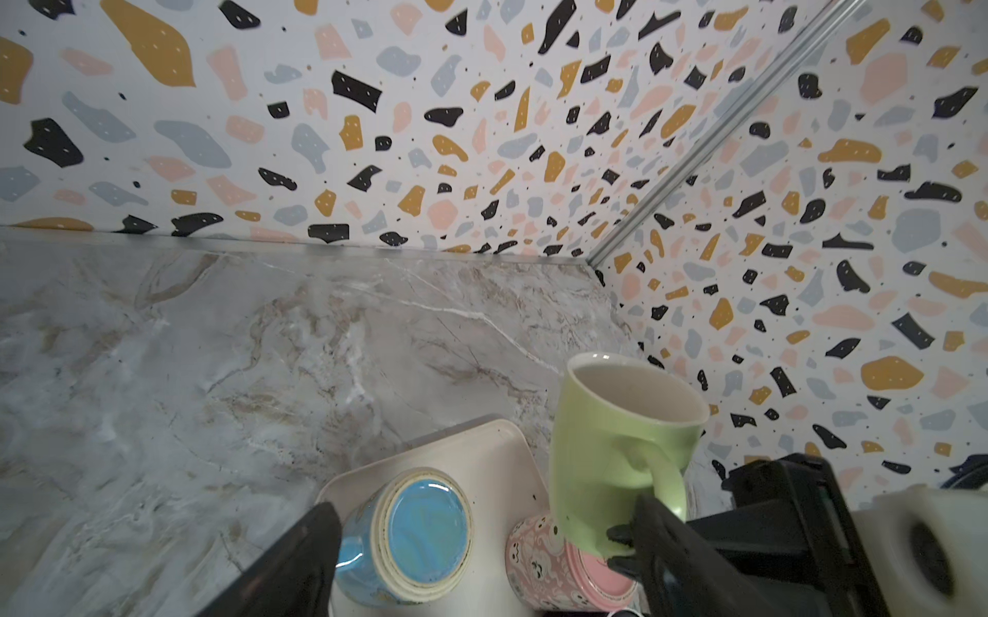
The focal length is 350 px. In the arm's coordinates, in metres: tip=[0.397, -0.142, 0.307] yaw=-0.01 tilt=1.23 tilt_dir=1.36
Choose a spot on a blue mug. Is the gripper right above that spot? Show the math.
Blue mug: at (409, 530)
Where the gripper would land: (313, 607)
Gap right in the picture ≈ 0.040 m
Gap up in the picture ≈ 0.036 m
Picture right, in the arm's axes = (cos(yaw), sin(yaw)) = (cos(-0.01), sin(-0.01)) = (1.000, -0.010)
Picture up, in the arm's axes = (-sin(yaw), cos(yaw)) = (0.010, 1.000)
Move = gap right × picture right + gap up × picture up = 0.040 × (1.000, -0.010) + 0.036 × (0.010, 1.000) = (0.040, 0.036) m
New position = tip + move = (0.397, -0.142) + (0.040, 0.036) = (0.437, -0.106) m
Distance to move = √(0.040² + 0.036²) = 0.054 m
Lined up (within 0.02 m)? 0.054 ≥ 0.02, so no
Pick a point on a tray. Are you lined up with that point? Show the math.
Tray: at (485, 457)
Where the gripper would land: (313, 607)
Gap right in the picture ≈ 0.165 m
Gap up in the picture ≈ 0.146 m
Picture right, in the arm's axes = (cos(yaw), sin(yaw)) = (cos(-0.01), sin(-0.01)) = (1.000, -0.010)
Picture up, in the arm's axes = (-sin(yaw), cos(yaw)) = (0.010, 1.000)
Move = gap right × picture right + gap up × picture up = 0.165 × (1.000, -0.010) + 0.146 × (0.010, 1.000) = (0.166, 0.144) m
New position = tip + move = (0.397, -0.142) + (0.166, 0.144) = (0.563, 0.002) m
Distance to move = √(0.166² + 0.144²) = 0.220 m
Lined up (within 0.02 m)? 0.220 ≥ 0.02, so no
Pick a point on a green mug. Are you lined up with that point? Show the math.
Green mug: at (633, 414)
Where the gripper would land: (313, 607)
Gap right in the picture ≈ 0.096 m
Gap up in the picture ≈ 0.060 m
Picture right, in the arm's axes = (cos(yaw), sin(yaw)) = (cos(-0.01), sin(-0.01)) = (1.000, -0.010)
Picture up, in the arm's axes = (-sin(yaw), cos(yaw)) = (0.010, 1.000)
Move = gap right × picture right + gap up × picture up = 0.096 × (1.000, -0.010) + 0.060 × (0.010, 1.000) = (0.097, 0.059) m
New position = tip + move = (0.397, -0.142) + (0.097, 0.059) = (0.494, -0.083) m
Distance to move = √(0.097² + 0.059²) = 0.114 m
Lined up (within 0.02 m)? 0.114 ≥ 0.02, so no
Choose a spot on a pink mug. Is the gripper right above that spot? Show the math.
Pink mug: at (557, 577)
Where the gripper would land: (313, 607)
Gap right in the picture ≈ 0.192 m
Gap up in the picture ≈ 0.019 m
Picture right, in the arm's axes = (cos(yaw), sin(yaw)) = (cos(-0.01), sin(-0.01)) = (1.000, -0.010)
Picture up, in the arm's axes = (-sin(yaw), cos(yaw)) = (0.010, 1.000)
Move = gap right × picture right + gap up × picture up = 0.192 × (1.000, -0.010) + 0.019 × (0.010, 1.000) = (0.192, 0.017) m
New position = tip + move = (0.397, -0.142) + (0.192, 0.017) = (0.589, -0.125) m
Distance to move = √(0.192² + 0.017²) = 0.193 m
Lined up (within 0.02 m)? 0.193 ≥ 0.02, so no
